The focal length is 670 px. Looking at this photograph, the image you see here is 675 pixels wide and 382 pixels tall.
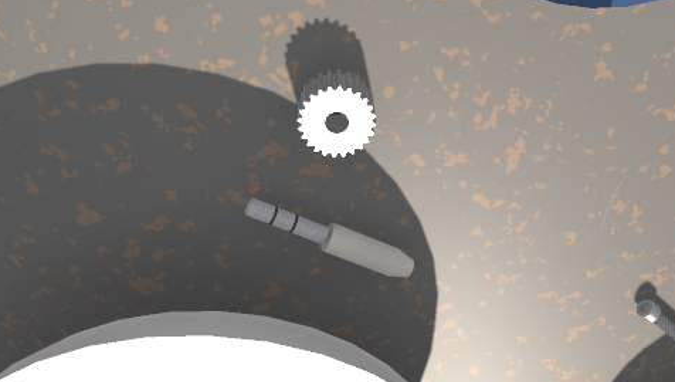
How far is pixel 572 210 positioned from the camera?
23.7 centimetres

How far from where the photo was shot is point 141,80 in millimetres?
208

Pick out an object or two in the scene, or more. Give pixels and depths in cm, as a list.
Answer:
- gear (336, 127): 20.8 cm
- bolt (660, 320): 25.8 cm
- plug (336, 240): 23.0 cm

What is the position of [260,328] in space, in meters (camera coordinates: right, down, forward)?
(-0.023, 0.042, 0.206)

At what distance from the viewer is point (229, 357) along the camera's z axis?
0.265m

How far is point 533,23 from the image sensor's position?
0.200 m

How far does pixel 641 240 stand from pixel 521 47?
9.4cm

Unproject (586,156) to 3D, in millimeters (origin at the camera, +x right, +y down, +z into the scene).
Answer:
(85, -12, 226)

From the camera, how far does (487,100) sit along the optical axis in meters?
0.214

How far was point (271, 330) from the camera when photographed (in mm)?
206

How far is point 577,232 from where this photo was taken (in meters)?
0.242

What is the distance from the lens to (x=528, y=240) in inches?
9.60
